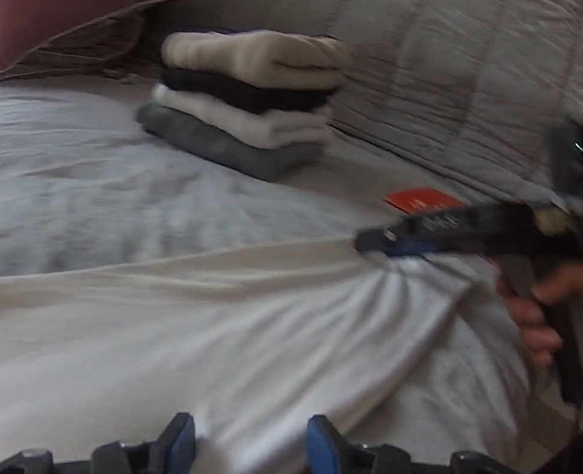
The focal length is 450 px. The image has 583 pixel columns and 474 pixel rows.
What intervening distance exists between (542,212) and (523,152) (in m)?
0.478

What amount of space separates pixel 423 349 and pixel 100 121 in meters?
0.505

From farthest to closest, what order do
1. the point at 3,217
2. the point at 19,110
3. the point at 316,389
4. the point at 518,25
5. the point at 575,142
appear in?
the point at 518,25 > the point at 19,110 > the point at 3,217 > the point at 575,142 > the point at 316,389

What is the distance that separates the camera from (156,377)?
176 mm

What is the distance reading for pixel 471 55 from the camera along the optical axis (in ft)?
2.190

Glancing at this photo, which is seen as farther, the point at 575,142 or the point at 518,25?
the point at 518,25

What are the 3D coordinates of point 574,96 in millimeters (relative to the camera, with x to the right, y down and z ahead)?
(461, -251, 597)

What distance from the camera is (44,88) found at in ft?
2.304

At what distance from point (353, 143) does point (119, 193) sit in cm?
47.9

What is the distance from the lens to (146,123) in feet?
1.741

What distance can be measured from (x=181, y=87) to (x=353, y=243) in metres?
0.288

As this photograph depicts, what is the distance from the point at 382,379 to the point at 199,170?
1.054 ft

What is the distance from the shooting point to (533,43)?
0.625 metres

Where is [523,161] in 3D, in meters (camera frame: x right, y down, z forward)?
(0.375, -0.137, 0.647)

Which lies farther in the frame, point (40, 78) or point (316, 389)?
point (40, 78)

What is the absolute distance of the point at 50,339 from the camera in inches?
6.94

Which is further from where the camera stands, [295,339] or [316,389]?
[295,339]

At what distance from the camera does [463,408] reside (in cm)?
21.6

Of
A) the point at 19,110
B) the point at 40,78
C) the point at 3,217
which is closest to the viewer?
the point at 3,217

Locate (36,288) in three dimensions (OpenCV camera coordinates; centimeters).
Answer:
(-13.1, 2.2, 20.2)

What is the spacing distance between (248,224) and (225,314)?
0.433ft

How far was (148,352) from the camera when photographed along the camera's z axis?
18.9 cm

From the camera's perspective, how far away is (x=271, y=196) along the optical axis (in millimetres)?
443
